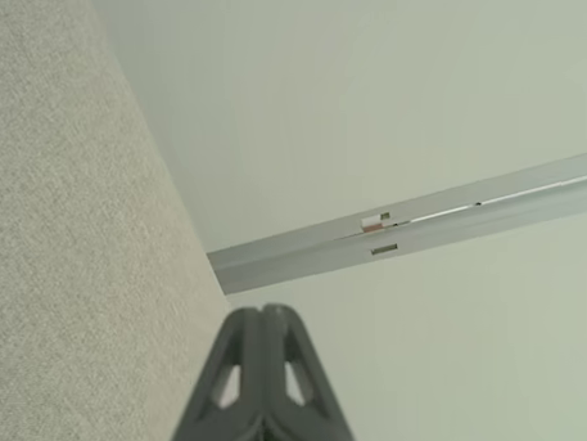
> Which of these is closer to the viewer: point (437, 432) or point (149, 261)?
point (149, 261)
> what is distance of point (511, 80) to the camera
72.4 centimeters
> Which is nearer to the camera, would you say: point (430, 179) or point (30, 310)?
point (30, 310)
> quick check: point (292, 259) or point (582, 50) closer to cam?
point (582, 50)
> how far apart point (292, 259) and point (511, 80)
33.0 centimeters
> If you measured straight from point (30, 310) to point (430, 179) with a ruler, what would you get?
60.4 centimeters
